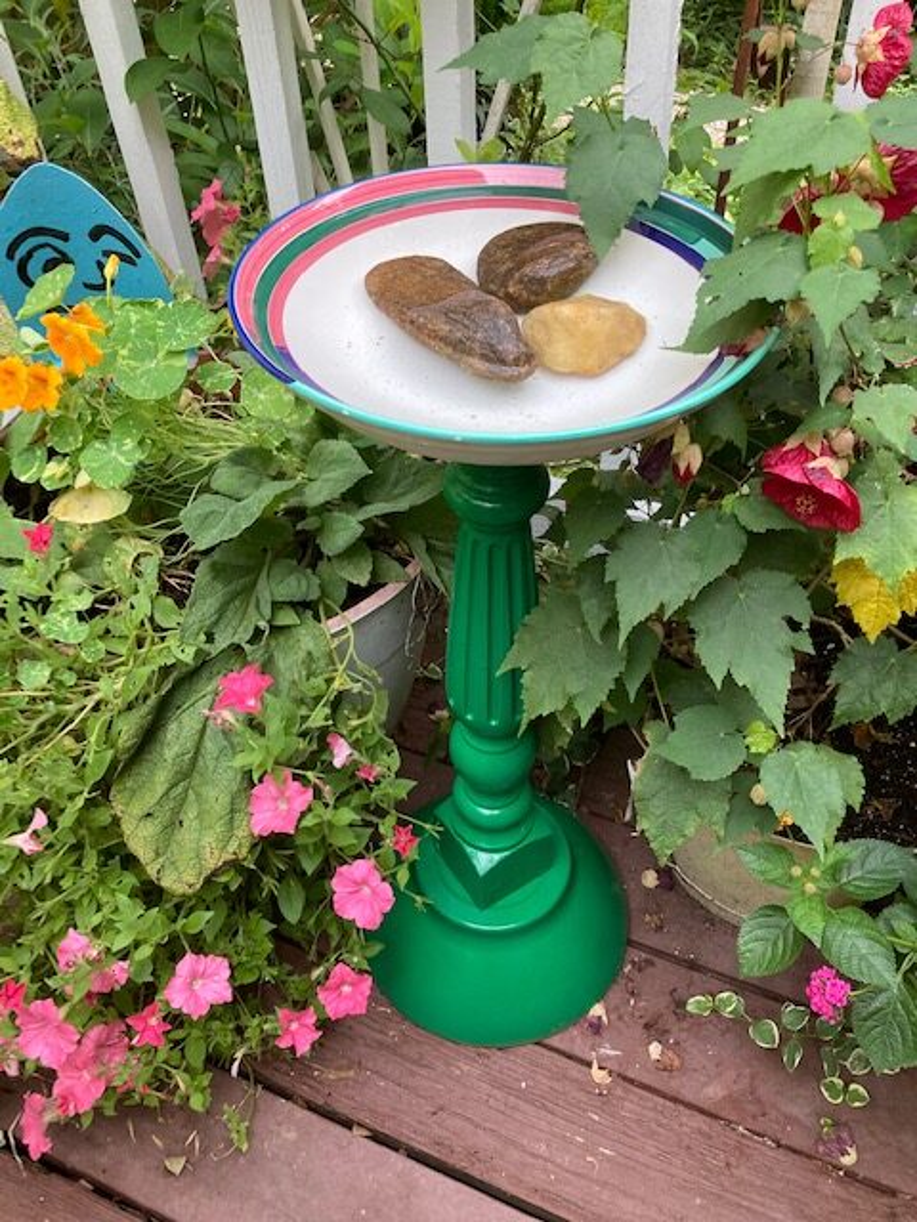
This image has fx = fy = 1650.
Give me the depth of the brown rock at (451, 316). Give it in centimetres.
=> 104.7
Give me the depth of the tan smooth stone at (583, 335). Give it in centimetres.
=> 104.7
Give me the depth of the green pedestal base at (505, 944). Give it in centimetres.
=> 136.9
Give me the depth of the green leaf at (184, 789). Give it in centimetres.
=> 124.6
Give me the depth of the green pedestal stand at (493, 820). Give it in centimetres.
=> 134.3
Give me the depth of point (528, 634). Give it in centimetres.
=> 119.8
